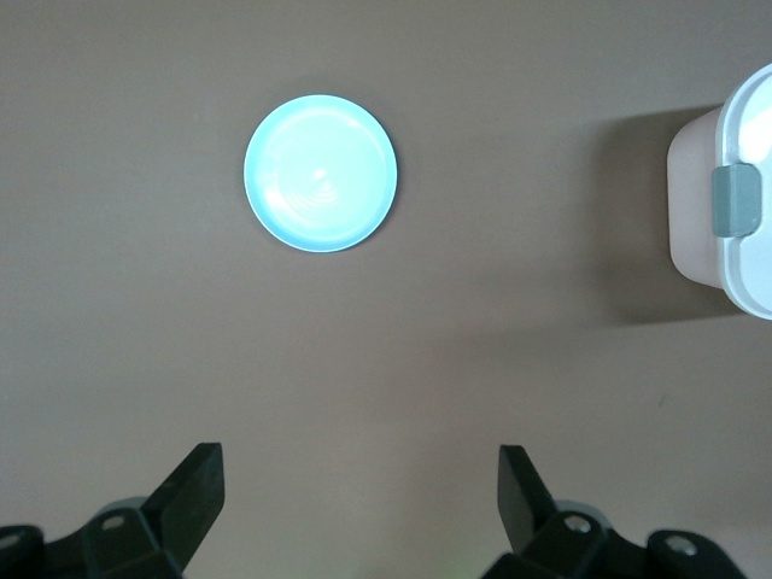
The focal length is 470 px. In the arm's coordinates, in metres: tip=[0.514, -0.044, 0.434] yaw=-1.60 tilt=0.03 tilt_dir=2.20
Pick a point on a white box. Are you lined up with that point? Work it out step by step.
White box: at (743, 192)
Spot straight below the gripper: (390, 306)
Error right in the image ~ 0.325 m
Error up in the image ~ 0.121 m
Image right, in the arm's axes = (cos(yaw), sin(yaw)) = (cos(-1.60), sin(-1.60)) = (-0.029, -1.000)
Image up, in the arm's axes = (-sin(yaw), cos(yaw)) = (1.000, -0.029)
Move = error right * image right + error up * image up = 0.325 * (-0.029, -1.000) + 0.121 * (1.000, -0.029) = (0.112, -0.329) m
New position = tip + move = (0.514, -0.044) + (0.112, -0.329) = (0.626, -0.373) m
Length of the move = sqrt(0.112**2 + (-0.329)**2) = 0.348 m
Lined up (within 0.02 m)? 0.348 >= 0.02, so no
